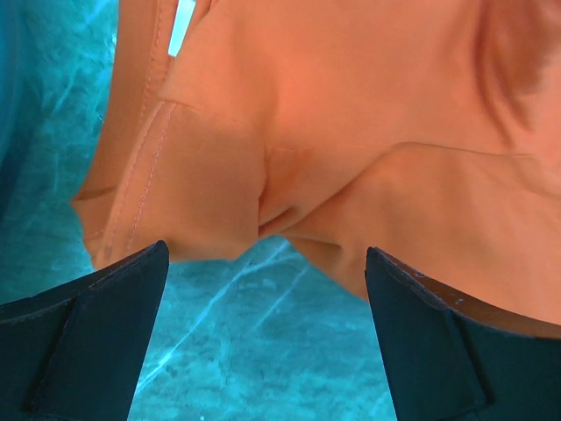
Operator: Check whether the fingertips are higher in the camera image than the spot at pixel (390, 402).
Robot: Yes.
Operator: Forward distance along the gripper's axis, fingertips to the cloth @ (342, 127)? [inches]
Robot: About 2.7 inches along the axis.
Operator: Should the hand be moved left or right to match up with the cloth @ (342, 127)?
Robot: I'm going with right.
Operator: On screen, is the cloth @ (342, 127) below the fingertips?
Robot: No.
